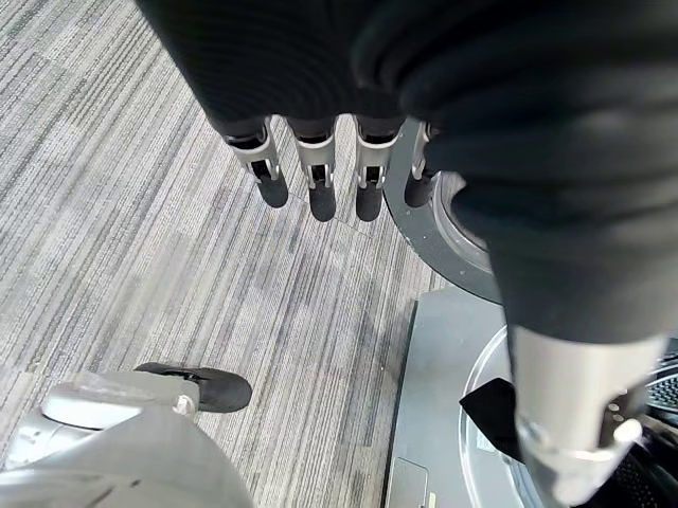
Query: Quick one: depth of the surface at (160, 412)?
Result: 8.6 inches
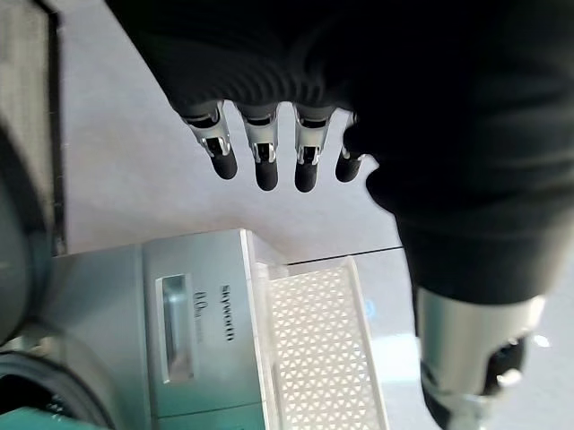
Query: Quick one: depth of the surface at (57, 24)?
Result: 35.8 inches
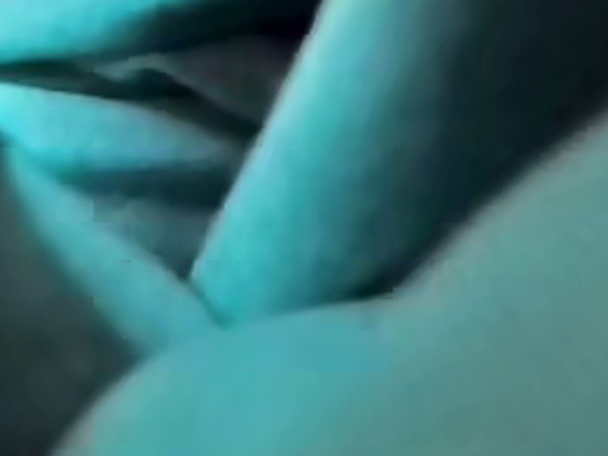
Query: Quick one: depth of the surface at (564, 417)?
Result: 3.0 inches
